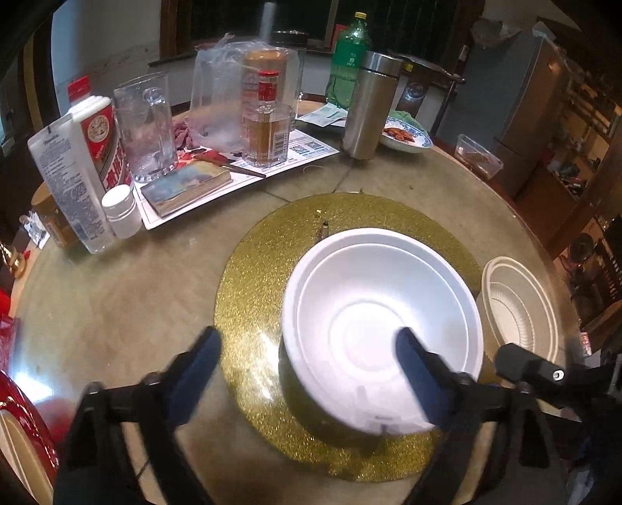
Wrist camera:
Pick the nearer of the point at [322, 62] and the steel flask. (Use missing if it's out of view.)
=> steel flask
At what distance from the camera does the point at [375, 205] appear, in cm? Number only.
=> 29.7
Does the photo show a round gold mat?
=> yes
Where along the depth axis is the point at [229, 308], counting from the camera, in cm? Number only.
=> 19.3
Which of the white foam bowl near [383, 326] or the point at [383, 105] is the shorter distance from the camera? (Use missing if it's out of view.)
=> white foam bowl near [383, 326]
